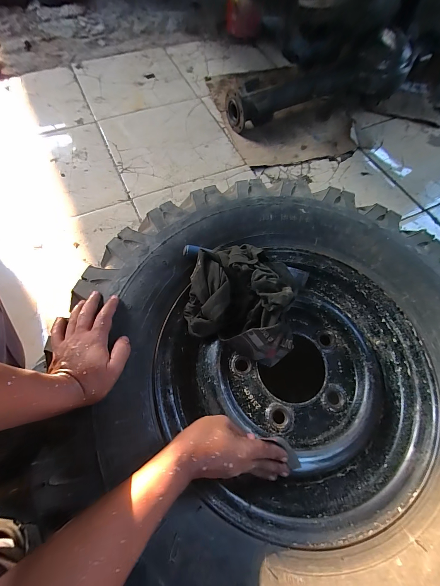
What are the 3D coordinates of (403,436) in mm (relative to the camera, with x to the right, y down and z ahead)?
(289, 225, 406)

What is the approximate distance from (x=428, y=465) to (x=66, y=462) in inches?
19.55

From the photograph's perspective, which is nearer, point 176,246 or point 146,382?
point 146,382

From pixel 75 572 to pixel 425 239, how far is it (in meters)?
0.681

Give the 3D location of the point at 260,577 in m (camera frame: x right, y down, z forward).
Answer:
(0.047, 0.325, 0.295)

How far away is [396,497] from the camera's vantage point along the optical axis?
0.352 m

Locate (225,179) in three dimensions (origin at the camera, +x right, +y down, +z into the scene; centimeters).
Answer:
(1.8, -37.0, 84.0)

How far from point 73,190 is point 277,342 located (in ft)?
2.529

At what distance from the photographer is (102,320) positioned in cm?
37.3

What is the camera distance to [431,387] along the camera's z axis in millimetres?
413

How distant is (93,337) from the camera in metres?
0.359

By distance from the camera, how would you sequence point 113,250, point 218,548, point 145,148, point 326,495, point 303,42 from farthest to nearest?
point 303,42, point 145,148, point 113,250, point 326,495, point 218,548

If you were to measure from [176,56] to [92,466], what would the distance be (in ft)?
4.917

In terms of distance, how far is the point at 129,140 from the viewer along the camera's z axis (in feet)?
2.908

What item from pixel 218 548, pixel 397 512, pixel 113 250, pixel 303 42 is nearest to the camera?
pixel 218 548

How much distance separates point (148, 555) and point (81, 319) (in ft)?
0.974

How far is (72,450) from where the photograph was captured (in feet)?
1.120

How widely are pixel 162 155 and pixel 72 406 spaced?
800mm

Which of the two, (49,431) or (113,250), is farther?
(113,250)

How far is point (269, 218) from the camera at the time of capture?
1.641 feet

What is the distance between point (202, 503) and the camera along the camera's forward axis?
333mm

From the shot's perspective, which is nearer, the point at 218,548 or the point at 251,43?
the point at 218,548

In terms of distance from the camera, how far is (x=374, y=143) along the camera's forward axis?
93.8cm
